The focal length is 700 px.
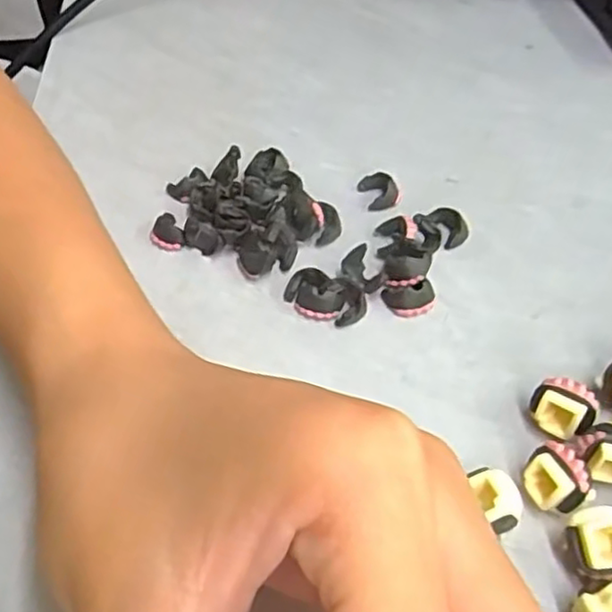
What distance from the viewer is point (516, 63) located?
0.328 metres

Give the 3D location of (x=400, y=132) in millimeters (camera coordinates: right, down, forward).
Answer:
(38, -71, 294)

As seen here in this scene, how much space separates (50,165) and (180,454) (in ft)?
0.432

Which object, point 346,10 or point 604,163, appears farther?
point 346,10

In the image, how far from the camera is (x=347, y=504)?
0.333ft

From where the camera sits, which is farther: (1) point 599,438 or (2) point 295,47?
(2) point 295,47

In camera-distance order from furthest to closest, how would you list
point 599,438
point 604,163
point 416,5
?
point 416,5 → point 604,163 → point 599,438

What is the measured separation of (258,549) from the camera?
0.108 m

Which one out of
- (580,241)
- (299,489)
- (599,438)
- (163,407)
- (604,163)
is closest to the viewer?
(299,489)

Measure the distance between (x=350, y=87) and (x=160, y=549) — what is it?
0.251 m

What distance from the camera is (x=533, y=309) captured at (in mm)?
229

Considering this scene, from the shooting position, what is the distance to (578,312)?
0.229 metres

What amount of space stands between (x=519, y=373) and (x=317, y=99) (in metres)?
0.159

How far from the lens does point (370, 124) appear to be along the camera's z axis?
0.299 metres

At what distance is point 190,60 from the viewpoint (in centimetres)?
33.2

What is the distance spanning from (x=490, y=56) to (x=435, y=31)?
32 mm

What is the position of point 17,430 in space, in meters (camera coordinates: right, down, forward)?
(-0.084, 0.036, 0.196)

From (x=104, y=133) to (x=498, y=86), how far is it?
0.171 meters

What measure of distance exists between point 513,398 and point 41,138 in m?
0.170

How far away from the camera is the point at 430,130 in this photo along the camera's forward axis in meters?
0.293

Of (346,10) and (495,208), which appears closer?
(495,208)

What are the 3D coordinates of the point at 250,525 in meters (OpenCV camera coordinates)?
(-0.009, 0.034, 0.107)

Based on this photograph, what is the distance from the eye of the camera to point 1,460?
19.0 centimetres
